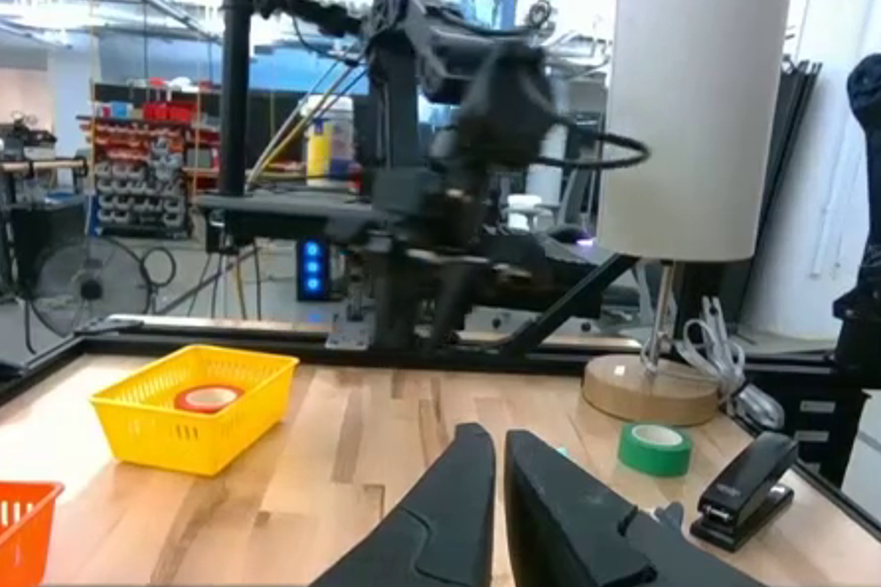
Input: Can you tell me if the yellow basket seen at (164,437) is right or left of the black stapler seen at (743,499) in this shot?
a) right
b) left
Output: b
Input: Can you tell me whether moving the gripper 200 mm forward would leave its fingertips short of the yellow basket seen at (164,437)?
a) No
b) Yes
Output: b
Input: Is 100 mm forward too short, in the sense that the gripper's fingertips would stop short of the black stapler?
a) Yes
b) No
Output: a
